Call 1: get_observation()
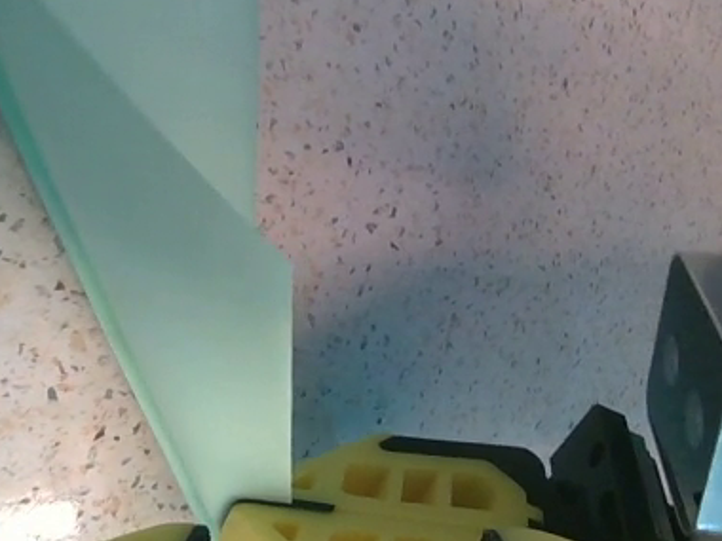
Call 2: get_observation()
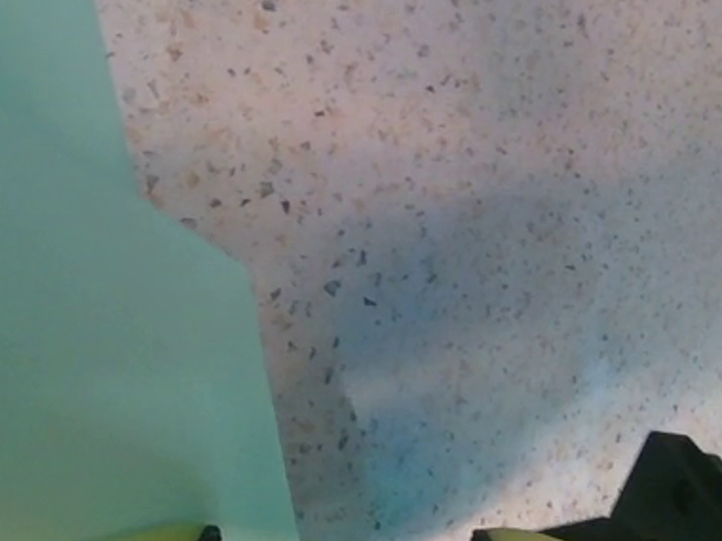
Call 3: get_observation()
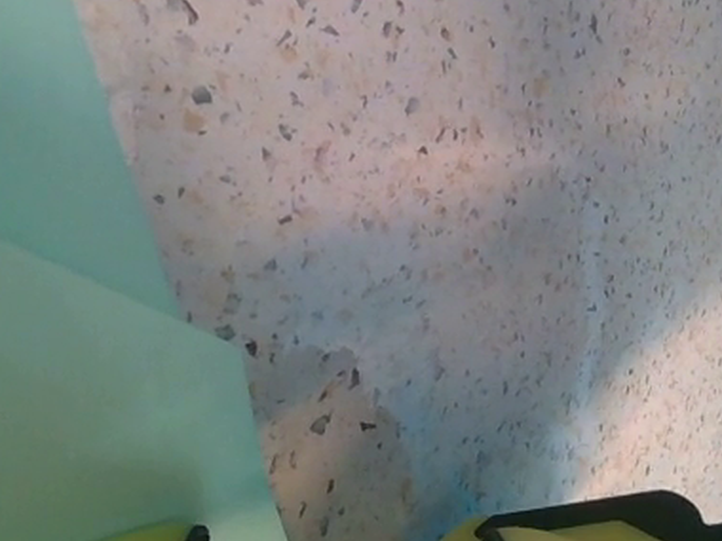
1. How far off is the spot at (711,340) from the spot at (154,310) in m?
0.239 metres
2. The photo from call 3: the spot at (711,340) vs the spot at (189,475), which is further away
the spot at (711,340)
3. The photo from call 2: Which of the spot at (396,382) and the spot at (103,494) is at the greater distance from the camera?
the spot at (396,382)
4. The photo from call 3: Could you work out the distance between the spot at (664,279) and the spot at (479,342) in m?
0.100 metres
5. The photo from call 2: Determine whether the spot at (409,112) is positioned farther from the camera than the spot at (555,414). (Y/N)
N
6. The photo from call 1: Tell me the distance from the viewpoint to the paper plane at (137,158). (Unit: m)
0.157 metres
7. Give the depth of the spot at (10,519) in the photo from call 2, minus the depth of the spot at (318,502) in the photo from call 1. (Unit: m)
-0.059 metres
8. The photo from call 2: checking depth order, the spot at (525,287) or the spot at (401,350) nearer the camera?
the spot at (401,350)
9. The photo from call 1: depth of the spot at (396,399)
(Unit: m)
0.235 metres
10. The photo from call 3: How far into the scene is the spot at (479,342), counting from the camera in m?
0.152 metres
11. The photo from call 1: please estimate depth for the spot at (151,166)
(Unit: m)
0.160 metres
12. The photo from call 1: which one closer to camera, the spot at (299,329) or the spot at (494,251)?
the spot at (299,329)
